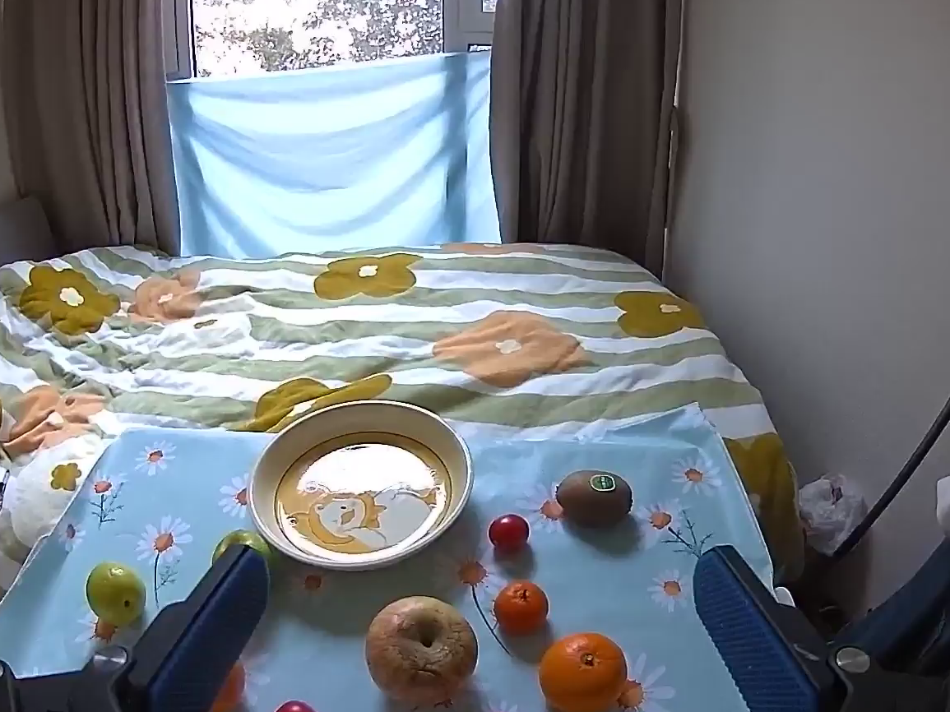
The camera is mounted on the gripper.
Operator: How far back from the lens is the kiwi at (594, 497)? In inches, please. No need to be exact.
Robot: approx. 16 inches
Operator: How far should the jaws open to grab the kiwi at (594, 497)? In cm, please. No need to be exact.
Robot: approx. 7 centimeters
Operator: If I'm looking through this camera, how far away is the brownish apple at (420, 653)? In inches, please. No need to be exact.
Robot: approx. 11 inches
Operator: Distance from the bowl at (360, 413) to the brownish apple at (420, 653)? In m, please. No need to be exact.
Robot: approx. 0.28 meters
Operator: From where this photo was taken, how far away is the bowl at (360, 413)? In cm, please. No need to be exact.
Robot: approx. 51 centimeters
